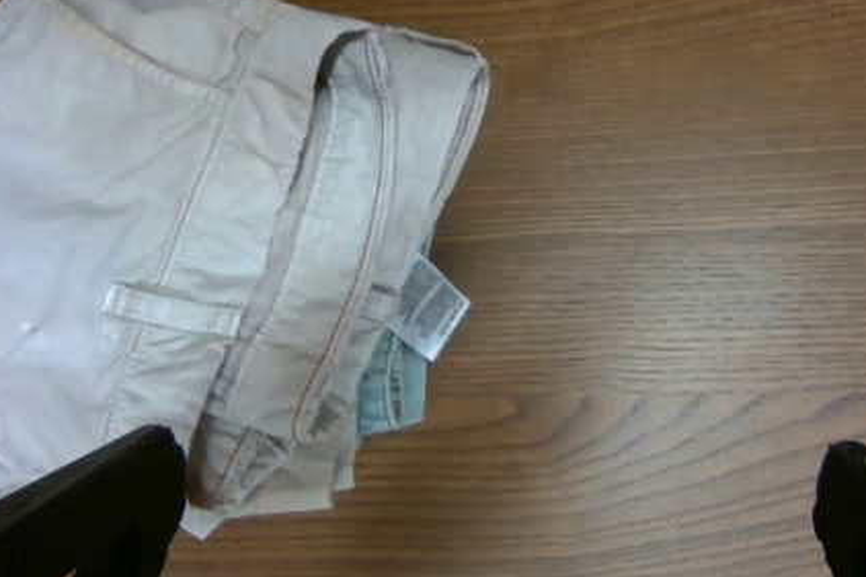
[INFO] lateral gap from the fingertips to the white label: 1.4 inches to the left
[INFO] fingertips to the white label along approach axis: 8.1 inches
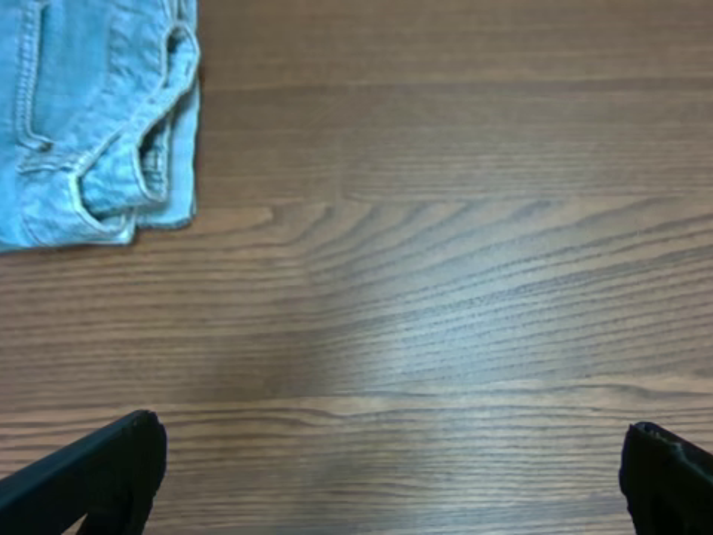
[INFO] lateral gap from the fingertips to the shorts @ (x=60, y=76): 8.3 inches to the left
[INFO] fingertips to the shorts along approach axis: 9.9 inches
